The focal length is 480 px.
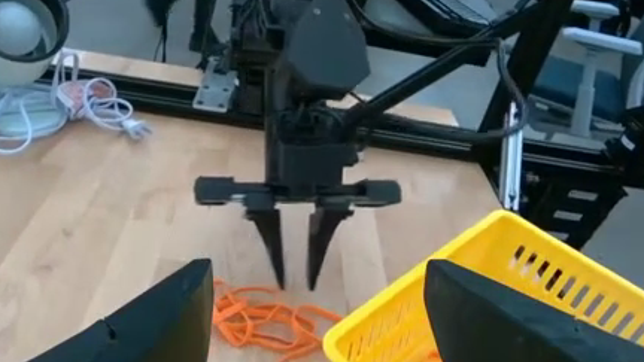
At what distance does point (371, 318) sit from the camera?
202 millimetres

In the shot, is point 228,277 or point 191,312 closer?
point 191,312

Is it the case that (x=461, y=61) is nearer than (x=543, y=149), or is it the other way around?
(x=461, y=61)

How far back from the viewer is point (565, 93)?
1.905 m

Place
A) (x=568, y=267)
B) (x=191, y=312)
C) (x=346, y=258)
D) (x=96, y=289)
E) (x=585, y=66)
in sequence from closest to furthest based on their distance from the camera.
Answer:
(x=191, y=312) < (x=568, y=267) < (x=96, y=289) < (x=346, y=258) < (x=585, y=66)

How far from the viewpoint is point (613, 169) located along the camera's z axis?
783 millimetres

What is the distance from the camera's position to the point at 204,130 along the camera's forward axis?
2.219 ft

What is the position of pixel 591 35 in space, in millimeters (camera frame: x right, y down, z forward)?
(916, -501, 1749)

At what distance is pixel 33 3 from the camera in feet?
1.752

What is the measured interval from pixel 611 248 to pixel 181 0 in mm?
1946

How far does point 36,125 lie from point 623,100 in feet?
6.566

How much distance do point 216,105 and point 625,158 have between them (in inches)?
24.66

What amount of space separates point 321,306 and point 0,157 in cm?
41.4

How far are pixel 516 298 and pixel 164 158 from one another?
0.572m

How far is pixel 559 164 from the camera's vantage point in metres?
0.767

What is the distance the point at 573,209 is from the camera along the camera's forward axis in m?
0.800

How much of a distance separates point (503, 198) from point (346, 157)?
36.7 cm

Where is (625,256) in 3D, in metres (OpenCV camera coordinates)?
(1.230, 0.312, 2.074)

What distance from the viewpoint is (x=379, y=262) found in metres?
0.532

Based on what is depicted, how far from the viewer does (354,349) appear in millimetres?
196

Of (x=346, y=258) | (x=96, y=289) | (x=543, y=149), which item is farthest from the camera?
(x=543, y=149)

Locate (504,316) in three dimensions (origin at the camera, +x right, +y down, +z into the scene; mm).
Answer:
(28, 21, 78)

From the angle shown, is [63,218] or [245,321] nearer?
[245,321]
